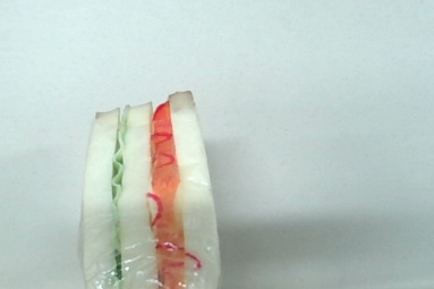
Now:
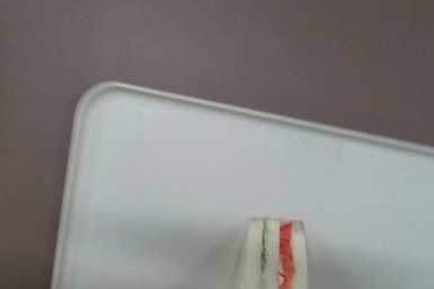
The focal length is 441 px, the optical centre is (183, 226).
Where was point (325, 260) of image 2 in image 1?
[311, 96]
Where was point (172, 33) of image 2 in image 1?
out of view
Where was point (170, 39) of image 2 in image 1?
out of view
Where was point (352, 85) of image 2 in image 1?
out of view
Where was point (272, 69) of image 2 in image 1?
out of view
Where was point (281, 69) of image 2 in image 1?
out of view
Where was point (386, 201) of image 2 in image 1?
out of view
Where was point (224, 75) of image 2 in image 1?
out of view
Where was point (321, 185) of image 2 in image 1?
out of view
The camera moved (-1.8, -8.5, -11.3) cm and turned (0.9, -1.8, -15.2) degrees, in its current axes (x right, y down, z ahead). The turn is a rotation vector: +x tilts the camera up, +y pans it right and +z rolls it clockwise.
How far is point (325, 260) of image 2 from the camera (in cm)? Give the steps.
Match in image 1: (311, 96)
Lens distortion: small
Corrected for the turn = (311, 96) rotated by (-0.9, 1.8, 15.2) degrees = (355, 142)
Parallax in y = 142 - 260 = -118 px
Pixels from centre = 142 - 226 = -84 px
Depth = (focal length * move down - pixels from centre * move ahead) / parallax = (441 * (-8.5) - (-84) * (-11.3)) / (-118) = (-3748.5 - 949.2) / (-118) = -4697.7 / (-118) = 39.8 cm
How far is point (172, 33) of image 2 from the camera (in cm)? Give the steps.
Match in image 1: out of view, so can't triangulate
Estimated depth ≈ 36.7 cm
